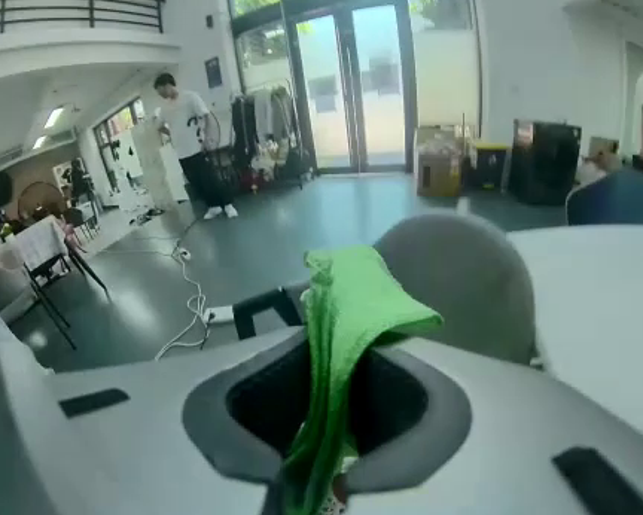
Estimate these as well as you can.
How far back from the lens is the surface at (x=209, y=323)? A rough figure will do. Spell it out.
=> Four feet
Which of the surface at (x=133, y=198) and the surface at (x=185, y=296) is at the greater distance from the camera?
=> The surface at (x=133, y=198)
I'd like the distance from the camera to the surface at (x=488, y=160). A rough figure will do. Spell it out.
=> Six feet
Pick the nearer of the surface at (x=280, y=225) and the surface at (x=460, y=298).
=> The surface at (x=460, y=298)
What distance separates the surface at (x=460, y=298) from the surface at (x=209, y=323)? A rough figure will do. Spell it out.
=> Four feet
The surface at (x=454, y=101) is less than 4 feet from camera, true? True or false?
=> False
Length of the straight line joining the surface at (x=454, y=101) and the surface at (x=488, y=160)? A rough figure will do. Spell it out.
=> Three feet
